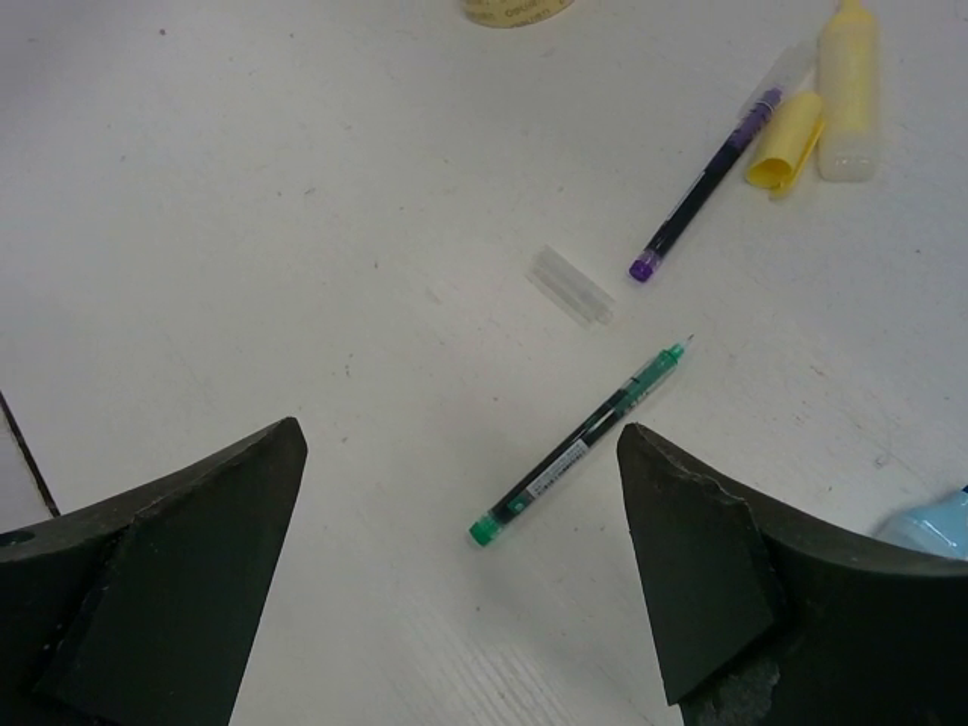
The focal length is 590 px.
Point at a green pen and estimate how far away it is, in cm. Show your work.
Location: (646, 378)
Edge pixels: (475, 540), (691, 338)
Size in the image = √((691 − 475)² + (540 − 338)²) = 296 px
Real size ≈ 12.4 cm
Distance from the camera = focal length × real size ÷ size in the image = 590 × 12.4 ÷ 296 = 24.7 cm
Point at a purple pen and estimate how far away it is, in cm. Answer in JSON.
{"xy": [794, 64], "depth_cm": 28.3}
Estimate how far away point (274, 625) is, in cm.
25.1
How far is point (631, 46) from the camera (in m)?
0.310
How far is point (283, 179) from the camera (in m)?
0.334
